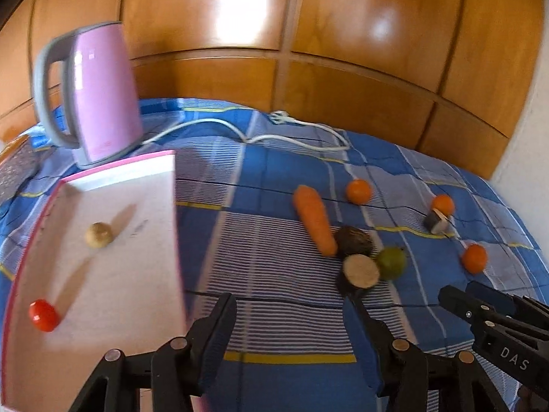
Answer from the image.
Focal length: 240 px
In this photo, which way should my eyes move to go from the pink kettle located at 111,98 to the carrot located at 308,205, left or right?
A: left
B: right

B

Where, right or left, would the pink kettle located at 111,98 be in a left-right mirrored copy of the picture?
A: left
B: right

B

